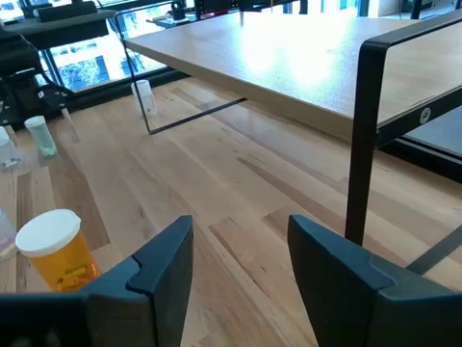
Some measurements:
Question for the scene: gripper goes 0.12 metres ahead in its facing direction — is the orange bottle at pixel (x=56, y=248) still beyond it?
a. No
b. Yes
a. No

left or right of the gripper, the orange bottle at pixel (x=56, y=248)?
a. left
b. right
a. left

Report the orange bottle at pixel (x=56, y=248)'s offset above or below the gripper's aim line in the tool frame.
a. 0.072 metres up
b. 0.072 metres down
b. 0.072 metres down

